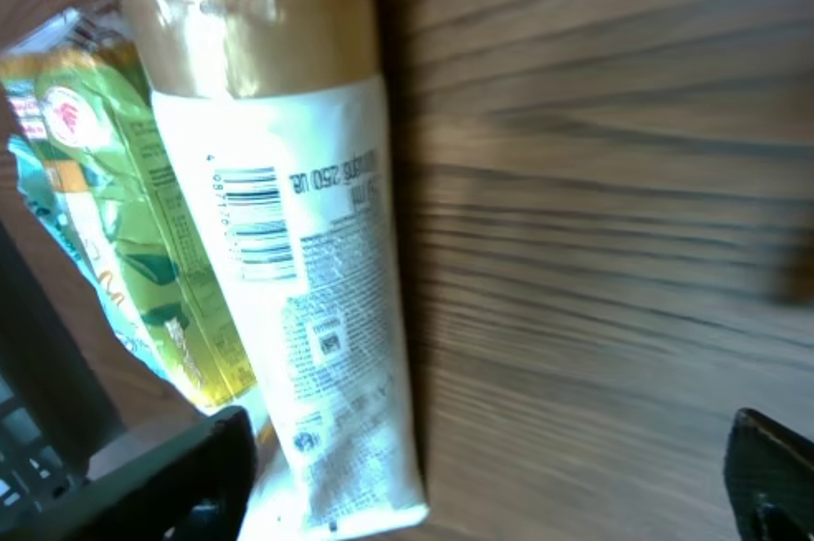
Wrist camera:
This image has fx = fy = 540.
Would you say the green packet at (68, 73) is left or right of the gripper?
Pretty sure it's left.
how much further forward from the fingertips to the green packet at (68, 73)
The green packet at (68, 73): 6.0 centimetres.
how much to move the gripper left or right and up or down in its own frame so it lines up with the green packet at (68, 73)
You'd move 10.1 centimetres to the left and 5.5 centimetres up.
